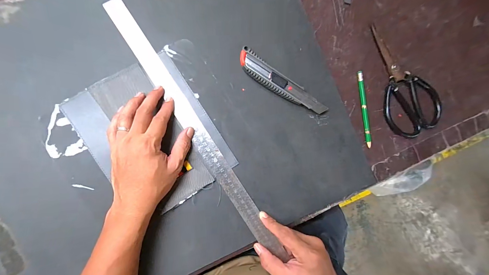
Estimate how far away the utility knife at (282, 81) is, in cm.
34.9
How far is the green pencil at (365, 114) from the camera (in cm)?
37.1
